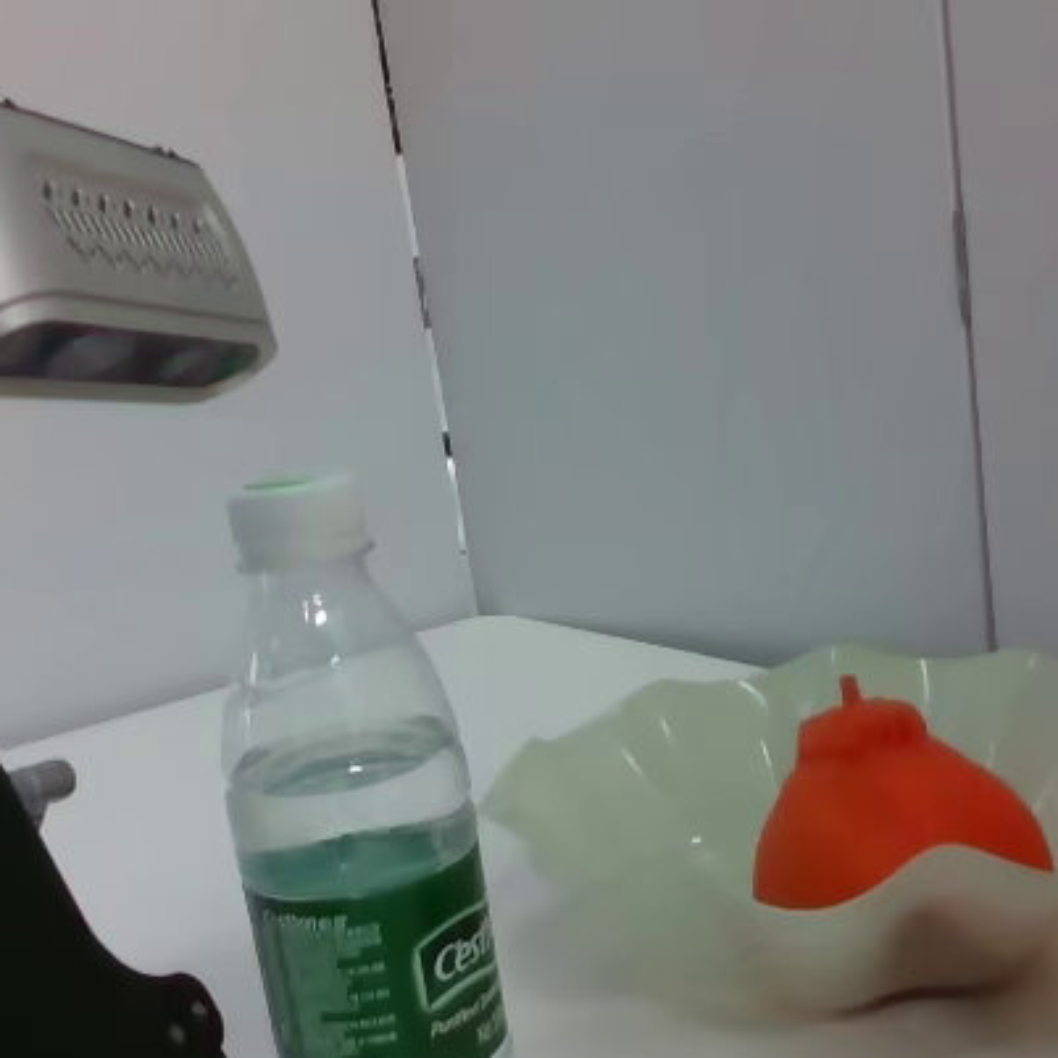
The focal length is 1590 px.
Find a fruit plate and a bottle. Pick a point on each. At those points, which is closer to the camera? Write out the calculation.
Fruit plate: at (590, 793), depth ~ 56.0 cm
Bottle: at (356, 872), depth ~ 37.9 cm
Comparison: 37.9 < 56.0
Answer: bottle
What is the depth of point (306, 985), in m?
0.385
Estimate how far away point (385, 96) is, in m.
0.943
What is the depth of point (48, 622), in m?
0.891
